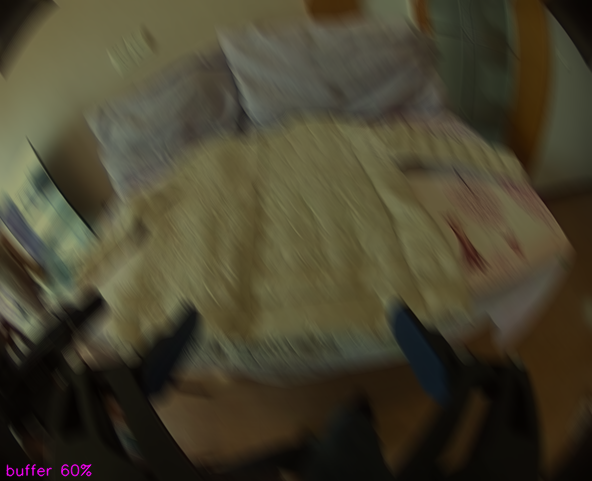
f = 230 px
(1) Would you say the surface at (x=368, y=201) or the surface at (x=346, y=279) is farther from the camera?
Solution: the surface at (x=368, y=201)
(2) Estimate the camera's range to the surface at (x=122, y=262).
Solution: about 40.5 cm
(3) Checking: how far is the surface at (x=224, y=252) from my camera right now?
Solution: about 30.3 cm
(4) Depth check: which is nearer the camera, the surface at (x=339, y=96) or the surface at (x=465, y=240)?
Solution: the surface at (x=465, y=240)
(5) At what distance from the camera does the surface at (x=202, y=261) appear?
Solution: about 30.1 cm
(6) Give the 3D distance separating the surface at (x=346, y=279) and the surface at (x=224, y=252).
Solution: about 16.6 cm
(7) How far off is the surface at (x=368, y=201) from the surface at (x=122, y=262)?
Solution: about 51.6 cm
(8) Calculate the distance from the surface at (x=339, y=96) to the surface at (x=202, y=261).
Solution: about 51.8 cm
